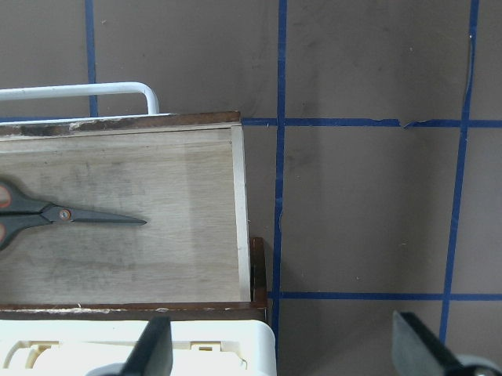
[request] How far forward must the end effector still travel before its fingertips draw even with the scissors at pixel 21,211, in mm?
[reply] Estimated 198 mm.
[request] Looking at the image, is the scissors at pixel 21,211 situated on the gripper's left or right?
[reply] The scissors at pixel 21,211? left.
